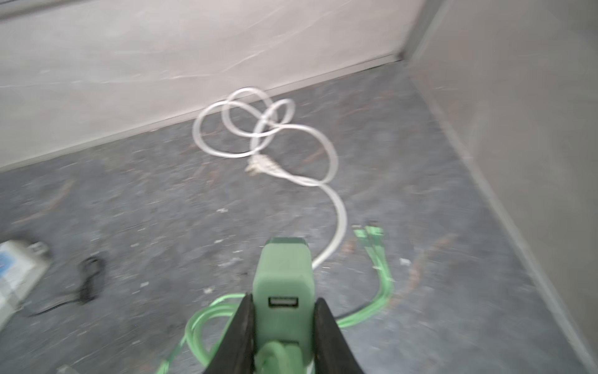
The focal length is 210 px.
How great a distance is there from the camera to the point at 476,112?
16.14 inches

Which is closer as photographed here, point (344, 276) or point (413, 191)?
point (344, 276)

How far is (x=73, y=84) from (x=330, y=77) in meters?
0.49

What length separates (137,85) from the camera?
399 mm

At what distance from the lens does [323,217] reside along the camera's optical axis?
1.249 feet

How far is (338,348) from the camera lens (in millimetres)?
61

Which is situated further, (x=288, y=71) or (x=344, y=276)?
(x=288, y=71)

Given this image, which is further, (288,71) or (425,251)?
(288,71)

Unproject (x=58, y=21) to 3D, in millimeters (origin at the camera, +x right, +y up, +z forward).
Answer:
(-317, 215, 289)

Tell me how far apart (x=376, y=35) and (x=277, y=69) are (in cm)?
22.6

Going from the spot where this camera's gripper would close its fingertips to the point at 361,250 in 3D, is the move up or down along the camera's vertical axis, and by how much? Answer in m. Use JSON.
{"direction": "down", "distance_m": 0.053}

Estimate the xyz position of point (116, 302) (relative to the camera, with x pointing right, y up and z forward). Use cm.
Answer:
(-28.5, -18.2, 34.9)

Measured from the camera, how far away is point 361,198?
15.29 inches

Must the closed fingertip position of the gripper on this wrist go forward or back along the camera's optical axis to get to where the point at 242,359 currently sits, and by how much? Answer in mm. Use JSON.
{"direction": "back", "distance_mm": 35}

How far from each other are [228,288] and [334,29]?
49.4cm

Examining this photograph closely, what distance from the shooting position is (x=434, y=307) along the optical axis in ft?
1.08

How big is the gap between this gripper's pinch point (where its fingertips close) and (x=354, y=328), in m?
0.30

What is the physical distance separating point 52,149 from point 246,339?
0.64 meters

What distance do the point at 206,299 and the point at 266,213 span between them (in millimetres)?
166

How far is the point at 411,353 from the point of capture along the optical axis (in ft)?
1.02

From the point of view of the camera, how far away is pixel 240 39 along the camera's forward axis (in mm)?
380

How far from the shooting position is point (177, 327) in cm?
33.4

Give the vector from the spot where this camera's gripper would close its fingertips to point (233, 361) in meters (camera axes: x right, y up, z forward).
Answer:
(-0.014, 0.006, -0.037)

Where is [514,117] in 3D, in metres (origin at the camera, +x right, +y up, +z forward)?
(0.387, 0.109, 0.354)

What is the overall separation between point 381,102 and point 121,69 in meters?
0.50
